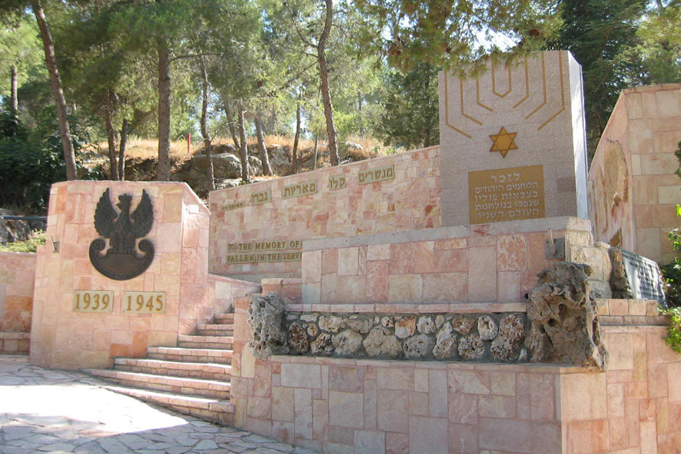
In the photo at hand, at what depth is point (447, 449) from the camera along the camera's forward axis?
5113mm

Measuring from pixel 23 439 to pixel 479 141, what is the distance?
632 centimetres

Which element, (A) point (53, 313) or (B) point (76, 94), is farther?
(B) point (76, 94)

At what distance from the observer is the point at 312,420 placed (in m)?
5.92

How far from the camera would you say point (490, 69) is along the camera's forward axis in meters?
8.47

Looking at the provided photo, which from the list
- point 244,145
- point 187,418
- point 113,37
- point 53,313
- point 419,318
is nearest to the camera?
point 419,318

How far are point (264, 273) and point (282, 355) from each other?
7494mm

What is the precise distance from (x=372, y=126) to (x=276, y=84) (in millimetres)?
3498

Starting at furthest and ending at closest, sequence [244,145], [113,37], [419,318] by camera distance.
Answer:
[244,145], [113,37], [419,318]

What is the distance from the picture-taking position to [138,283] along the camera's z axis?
29.6 feet

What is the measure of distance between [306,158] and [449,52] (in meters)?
20.6

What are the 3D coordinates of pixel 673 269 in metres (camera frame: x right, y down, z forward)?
(4.41, 0.56, 8.38)

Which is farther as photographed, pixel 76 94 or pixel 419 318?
pixel 76 94

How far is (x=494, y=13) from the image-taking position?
7.00 m

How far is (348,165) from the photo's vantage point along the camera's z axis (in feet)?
41.4

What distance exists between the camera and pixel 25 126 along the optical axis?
64.0 ft

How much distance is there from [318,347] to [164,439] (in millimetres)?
1663

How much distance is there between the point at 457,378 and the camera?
16.9ft

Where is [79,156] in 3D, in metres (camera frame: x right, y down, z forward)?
(-8.09, -2.17, 19.58)

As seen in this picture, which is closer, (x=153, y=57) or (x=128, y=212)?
(x=128, y=212)

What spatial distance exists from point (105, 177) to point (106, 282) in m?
14.5

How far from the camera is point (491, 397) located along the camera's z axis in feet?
16.3

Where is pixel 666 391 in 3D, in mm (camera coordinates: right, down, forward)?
(2700, 1360, 5238)
